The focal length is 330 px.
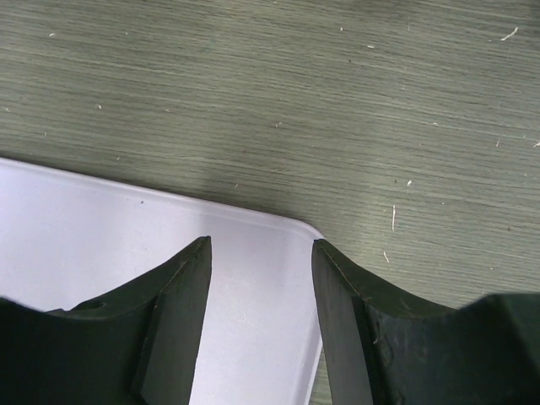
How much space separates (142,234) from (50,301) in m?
0.080

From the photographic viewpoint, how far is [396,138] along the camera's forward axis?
21.4 centimetres

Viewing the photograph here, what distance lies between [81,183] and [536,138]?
0.978 feet

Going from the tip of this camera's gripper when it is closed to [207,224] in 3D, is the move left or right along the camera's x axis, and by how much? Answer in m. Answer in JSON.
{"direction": "left", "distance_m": 0.036}

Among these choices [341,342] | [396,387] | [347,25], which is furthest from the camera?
[347,25]

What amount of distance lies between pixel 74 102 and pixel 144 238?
99 mm

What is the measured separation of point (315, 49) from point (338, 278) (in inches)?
6.57

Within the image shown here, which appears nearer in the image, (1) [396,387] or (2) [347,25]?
(1) [396,387]

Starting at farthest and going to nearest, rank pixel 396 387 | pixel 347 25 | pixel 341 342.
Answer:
pixel 347 25 > pixel 341 342 > pixel 396 387

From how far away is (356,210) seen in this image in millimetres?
218

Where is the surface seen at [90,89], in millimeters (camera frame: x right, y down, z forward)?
(-113, -76, 213)

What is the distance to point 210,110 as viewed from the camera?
0.214 meters

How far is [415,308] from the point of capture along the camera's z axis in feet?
0.232

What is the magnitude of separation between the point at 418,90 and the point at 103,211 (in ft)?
0.721

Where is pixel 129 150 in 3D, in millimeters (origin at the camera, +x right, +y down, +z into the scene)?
(-89, -37, 216)

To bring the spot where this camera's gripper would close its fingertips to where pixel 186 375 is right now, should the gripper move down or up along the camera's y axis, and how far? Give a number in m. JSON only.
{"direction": "down", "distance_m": 0.036}

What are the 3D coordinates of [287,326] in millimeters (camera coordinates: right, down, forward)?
(15, 80, 222)

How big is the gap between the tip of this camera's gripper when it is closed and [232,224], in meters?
0.071

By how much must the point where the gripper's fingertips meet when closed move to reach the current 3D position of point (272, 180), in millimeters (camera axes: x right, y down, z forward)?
(6, -35, 68)

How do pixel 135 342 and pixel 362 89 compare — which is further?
pixel 362 89

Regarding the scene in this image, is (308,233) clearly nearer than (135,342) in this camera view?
No

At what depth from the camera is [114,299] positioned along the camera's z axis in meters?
0.080

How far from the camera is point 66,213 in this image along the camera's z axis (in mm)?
218

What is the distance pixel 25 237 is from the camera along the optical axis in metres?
0.219

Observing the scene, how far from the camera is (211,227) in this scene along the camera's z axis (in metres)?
0.218

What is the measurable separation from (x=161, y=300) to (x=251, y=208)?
140 millimetres

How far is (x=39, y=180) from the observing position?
216 mm
